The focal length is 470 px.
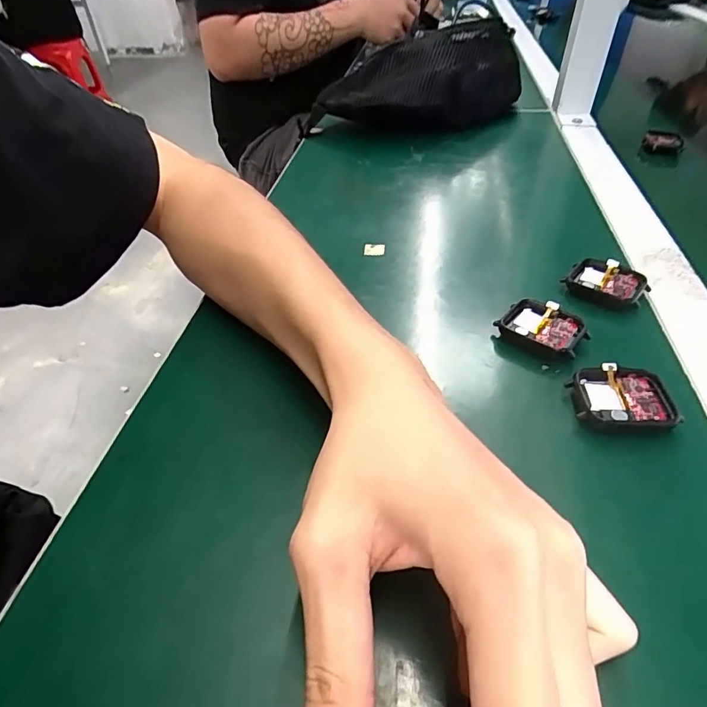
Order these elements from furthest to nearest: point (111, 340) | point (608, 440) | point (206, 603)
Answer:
point (111, 340)
point (608, 440)
point (206, 603)

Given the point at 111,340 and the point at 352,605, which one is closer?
the point at 352,605

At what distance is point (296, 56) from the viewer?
85.0 centimetres

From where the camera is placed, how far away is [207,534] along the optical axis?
20.2 centimetres

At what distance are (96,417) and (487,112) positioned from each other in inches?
46.54

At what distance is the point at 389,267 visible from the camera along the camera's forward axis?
34.7 centimetres

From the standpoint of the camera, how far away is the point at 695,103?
5.260 feet

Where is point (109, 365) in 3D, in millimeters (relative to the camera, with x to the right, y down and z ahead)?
(-715, 34, 1371)

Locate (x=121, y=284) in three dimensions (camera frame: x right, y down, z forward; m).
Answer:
(-0.816, -0.241, 1.644)

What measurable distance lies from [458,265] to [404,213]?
0.316 m

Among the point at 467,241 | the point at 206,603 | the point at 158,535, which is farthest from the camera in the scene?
the point at 467,241

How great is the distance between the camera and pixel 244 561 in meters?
0.192

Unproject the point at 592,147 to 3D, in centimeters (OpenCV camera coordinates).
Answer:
(28.6, -24.7, 56.0)

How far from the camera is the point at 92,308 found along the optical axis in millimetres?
1563

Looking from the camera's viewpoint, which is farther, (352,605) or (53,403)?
(53,403)

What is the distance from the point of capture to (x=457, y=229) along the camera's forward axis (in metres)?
0.634

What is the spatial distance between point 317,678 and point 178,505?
11.0 cm

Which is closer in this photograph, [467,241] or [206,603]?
[206,603]

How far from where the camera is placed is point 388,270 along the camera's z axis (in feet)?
1.129

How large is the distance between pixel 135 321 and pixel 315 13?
3.486 ft

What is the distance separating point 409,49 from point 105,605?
60.7 centimetres

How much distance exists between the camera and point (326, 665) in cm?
12.9

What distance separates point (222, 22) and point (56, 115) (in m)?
0.748
